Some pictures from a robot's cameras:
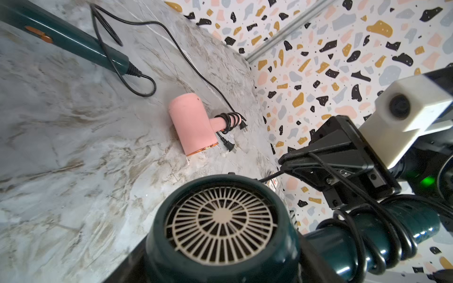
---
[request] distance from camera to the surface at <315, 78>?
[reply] ~25.9 in
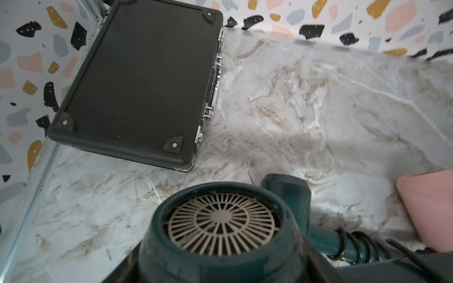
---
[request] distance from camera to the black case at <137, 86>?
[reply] ~9.8 in
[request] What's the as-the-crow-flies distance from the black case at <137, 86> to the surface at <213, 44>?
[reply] ~5.8 in
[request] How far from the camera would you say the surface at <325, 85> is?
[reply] ~13.9 in
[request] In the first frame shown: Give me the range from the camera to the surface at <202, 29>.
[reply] ~20.7 in
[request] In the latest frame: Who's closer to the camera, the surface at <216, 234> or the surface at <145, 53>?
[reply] the surface at <216, 234>
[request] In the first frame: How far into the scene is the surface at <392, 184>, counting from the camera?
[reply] ~6.6 in
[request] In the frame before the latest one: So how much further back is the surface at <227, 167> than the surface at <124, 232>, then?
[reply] ~8.6 in
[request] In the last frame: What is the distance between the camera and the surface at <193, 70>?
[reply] ~10.5 in
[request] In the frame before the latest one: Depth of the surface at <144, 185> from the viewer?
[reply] ~10.9 in
